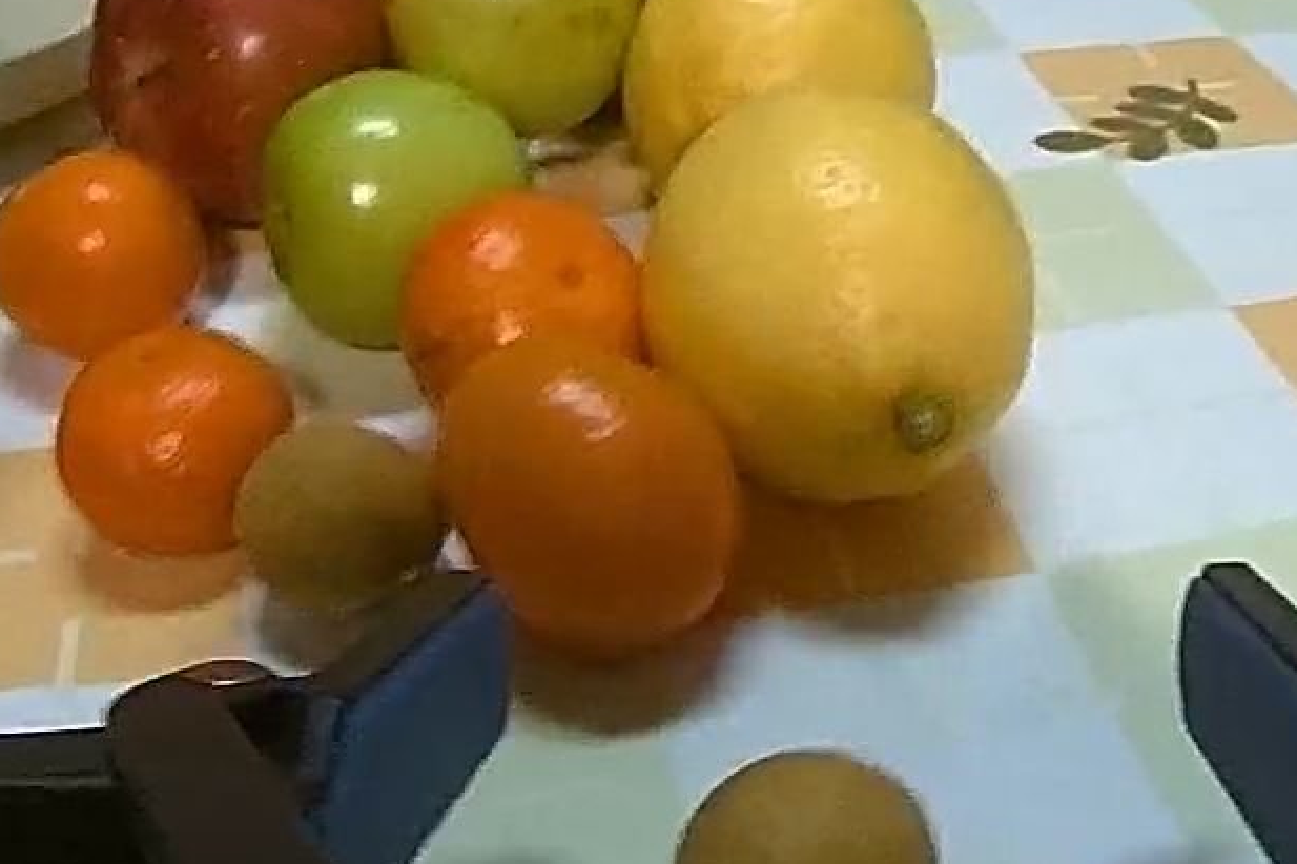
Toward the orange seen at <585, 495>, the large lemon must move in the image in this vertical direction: down.
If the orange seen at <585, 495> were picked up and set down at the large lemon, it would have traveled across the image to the right.
